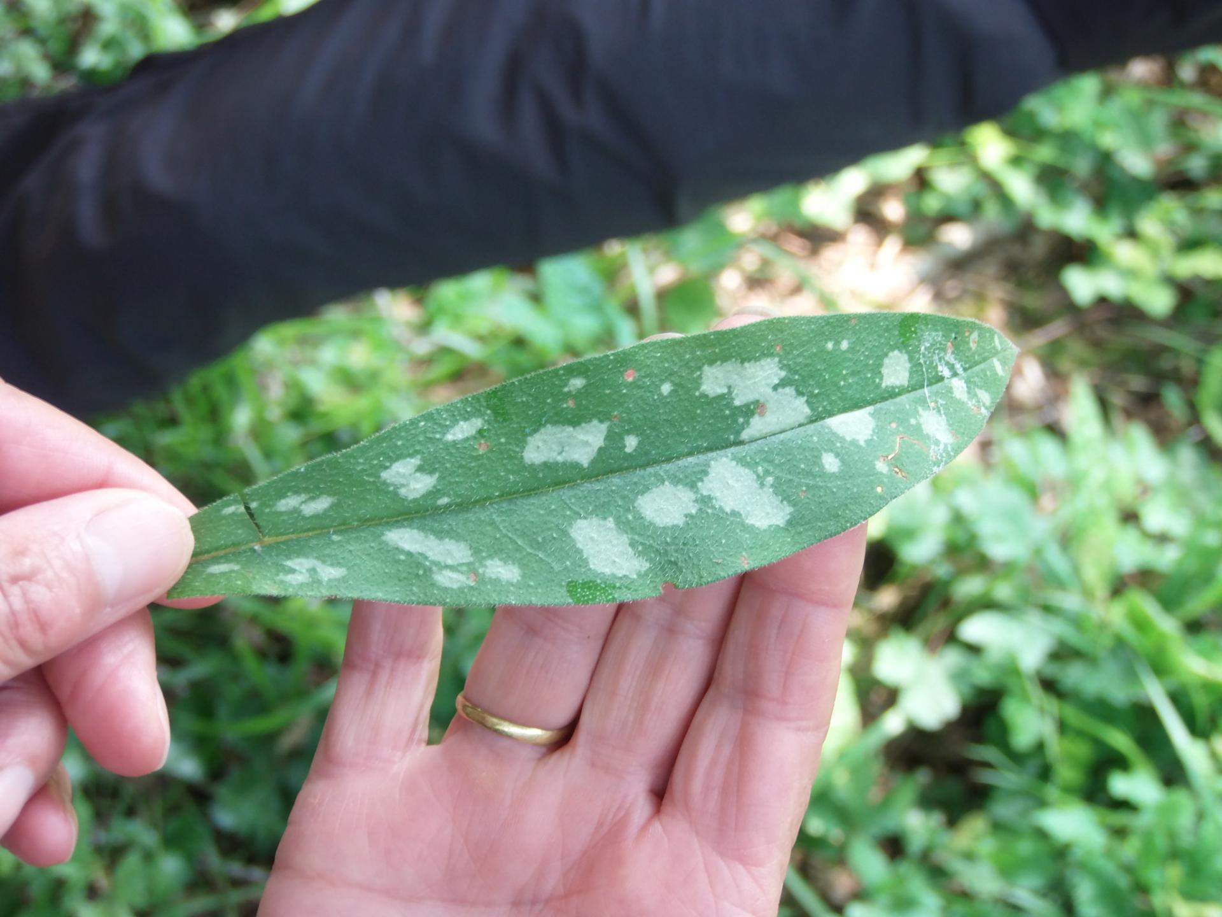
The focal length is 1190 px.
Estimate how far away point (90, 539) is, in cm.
16.4
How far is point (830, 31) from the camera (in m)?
0.219
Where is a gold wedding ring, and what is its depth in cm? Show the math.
Pixel: (511, 726)
Edge pixels: (455, 707), (566, 740)
Size in the image = √((566 - 455)² + (740 - 707)²) = 116 px
True size ≈ 2.0 cm
Depth = focal length · true size / size in the image = 1190 · 2.0 / 116 = 20.5 cm
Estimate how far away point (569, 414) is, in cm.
17.5
